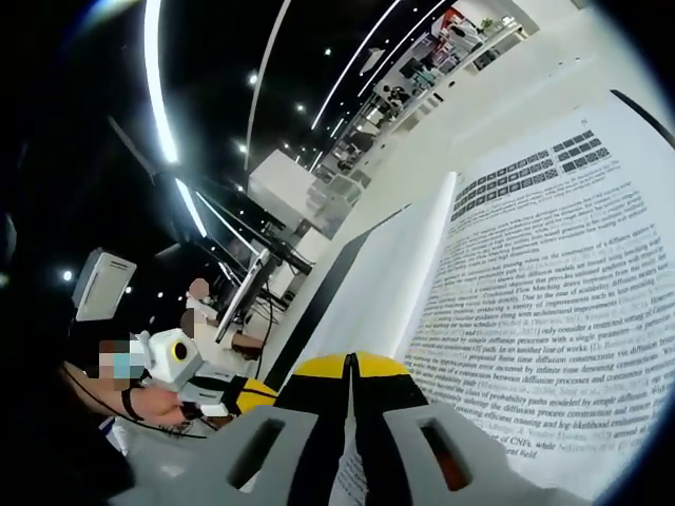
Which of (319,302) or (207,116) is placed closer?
(319,302)

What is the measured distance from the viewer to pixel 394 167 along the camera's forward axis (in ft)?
1.864

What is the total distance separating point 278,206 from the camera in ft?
14.420

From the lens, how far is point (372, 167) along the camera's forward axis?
262.4 cm

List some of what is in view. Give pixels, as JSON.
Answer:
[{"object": "printed page", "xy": [548, 285]}]

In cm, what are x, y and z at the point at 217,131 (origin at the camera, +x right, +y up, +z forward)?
(-203.6, 201.2, 269.1)

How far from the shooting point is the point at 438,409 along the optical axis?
0.177 feet

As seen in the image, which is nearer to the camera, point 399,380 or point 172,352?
point 399,380

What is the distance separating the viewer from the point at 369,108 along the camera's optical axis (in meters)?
4.354

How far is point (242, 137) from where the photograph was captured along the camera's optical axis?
3.257 meters

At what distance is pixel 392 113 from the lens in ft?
13.986

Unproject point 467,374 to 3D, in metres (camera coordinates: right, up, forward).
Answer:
(0.048, -0.046, 0.069)

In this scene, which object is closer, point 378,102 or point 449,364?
point 449,364

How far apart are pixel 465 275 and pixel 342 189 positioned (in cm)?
336.4

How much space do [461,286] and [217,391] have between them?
270 mm

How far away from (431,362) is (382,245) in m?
0.185

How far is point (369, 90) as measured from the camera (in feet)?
14.070

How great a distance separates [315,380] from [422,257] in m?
0.114
